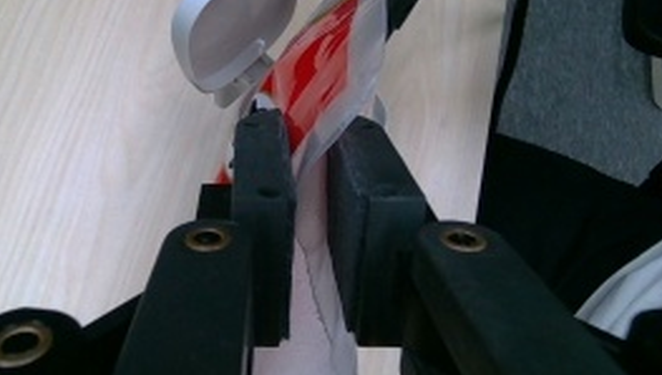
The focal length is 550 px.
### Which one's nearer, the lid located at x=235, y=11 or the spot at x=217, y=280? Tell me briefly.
The spot at x=217, y=280.

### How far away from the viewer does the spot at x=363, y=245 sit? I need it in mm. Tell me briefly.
Depth: 87mm.

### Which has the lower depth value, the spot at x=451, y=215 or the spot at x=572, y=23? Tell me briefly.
Going with the spot at x=451, y=215.

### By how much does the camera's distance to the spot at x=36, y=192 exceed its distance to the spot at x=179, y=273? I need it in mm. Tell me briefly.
That's about 298mm.

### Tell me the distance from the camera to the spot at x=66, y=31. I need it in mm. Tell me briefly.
It's 405mm away.

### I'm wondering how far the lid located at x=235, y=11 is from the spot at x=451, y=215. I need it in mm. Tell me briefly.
They're about 218mm apart.

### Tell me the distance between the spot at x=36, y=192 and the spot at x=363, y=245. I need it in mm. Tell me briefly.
Somewhere around 353mm.

